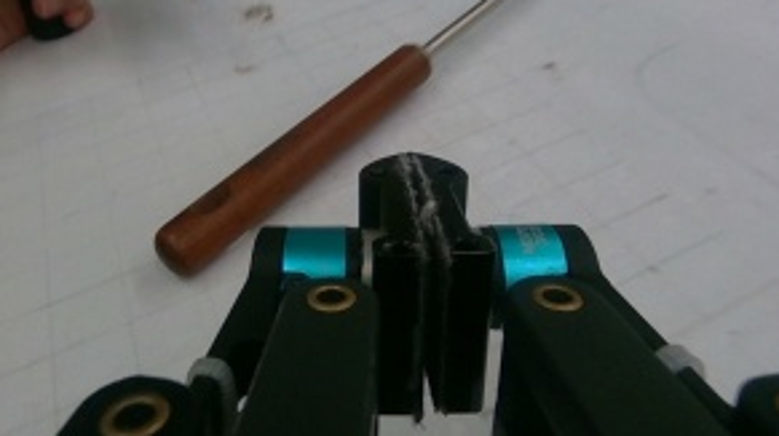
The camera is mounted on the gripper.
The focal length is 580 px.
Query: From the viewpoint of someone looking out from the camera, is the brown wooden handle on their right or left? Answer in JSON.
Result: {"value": "left"}
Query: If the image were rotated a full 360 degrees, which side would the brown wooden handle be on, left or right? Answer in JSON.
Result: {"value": "left"}
